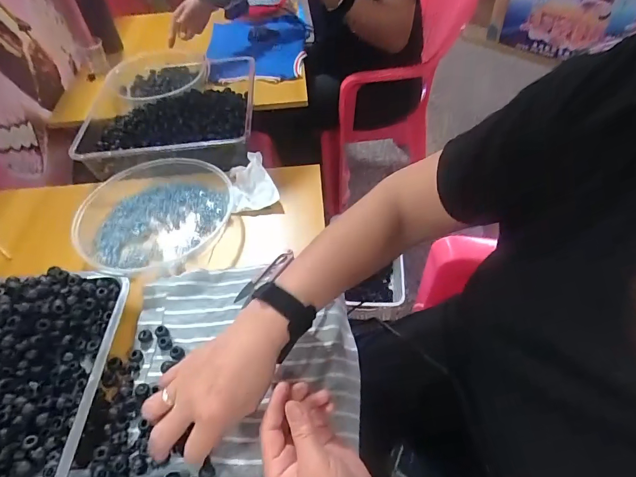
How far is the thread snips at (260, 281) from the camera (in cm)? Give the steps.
Edge pixels: (234, 303), (292, 250)
True size ≈ 10.5 cm
Apparent size = √((292 - 234)² + (303 - 250)²) = 79 px
Focal length ≈ 400 px
Distance = focal length · true size / apparent size = 400 · 10.5 / 79 = 53.2 cm
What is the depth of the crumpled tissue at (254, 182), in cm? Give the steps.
Edge pixels: (251, 152), (251, 211)
True size ≈ 9.5 cm
Apparent size = 211 - 152 = 59 px
Distance = focal length · true size / apparent size = 400 · 9.5 / 59 = 64.4 cm
